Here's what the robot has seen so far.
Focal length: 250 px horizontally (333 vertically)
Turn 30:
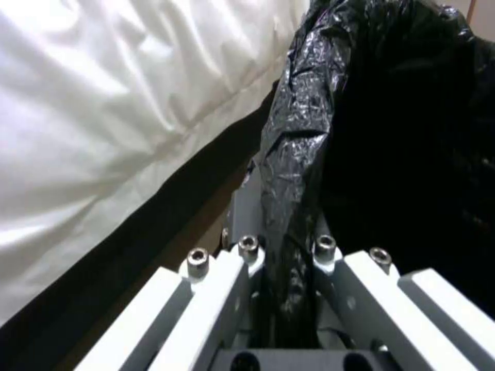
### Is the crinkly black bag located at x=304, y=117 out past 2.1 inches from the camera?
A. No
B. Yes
B

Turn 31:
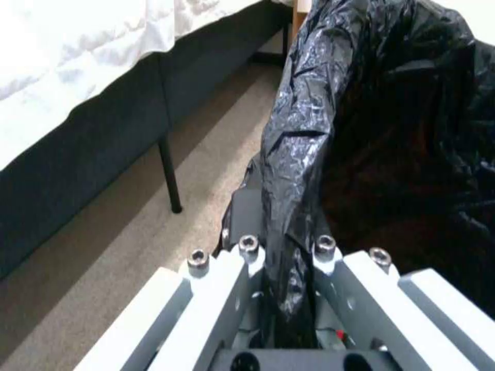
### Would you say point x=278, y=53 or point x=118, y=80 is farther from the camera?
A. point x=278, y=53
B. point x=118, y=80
A

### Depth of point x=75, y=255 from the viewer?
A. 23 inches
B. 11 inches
A

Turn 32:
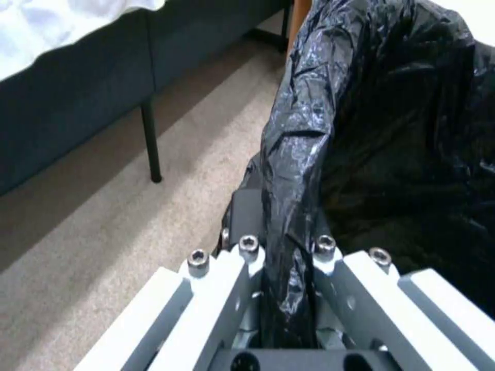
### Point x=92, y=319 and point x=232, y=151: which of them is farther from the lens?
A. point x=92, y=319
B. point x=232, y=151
B

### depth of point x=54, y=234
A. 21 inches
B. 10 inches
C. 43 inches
A

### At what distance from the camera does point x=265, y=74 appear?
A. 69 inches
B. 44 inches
B

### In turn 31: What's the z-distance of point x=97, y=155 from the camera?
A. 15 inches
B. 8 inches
A

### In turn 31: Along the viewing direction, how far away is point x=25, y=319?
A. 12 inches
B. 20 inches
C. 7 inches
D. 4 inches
B

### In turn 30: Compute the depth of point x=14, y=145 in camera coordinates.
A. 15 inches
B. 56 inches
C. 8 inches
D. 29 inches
C

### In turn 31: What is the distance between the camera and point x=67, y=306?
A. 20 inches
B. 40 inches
A

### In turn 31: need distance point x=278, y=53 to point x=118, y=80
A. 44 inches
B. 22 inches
A

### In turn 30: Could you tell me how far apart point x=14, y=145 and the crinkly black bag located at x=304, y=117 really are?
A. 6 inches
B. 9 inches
B

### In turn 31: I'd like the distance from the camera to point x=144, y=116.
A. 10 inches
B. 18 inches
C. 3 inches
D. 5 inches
B

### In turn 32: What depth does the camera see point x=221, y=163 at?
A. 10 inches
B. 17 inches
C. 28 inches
C

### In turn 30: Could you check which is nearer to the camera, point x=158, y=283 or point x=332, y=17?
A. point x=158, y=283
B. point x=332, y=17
A

